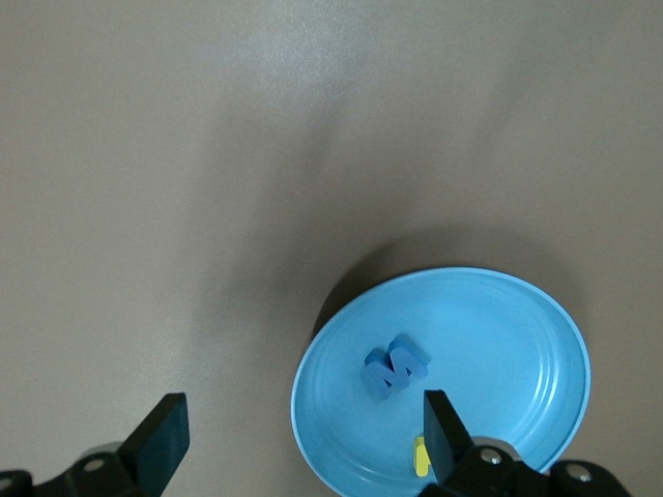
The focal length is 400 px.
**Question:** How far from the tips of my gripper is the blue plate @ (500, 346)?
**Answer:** approx. 16.7 centimetres

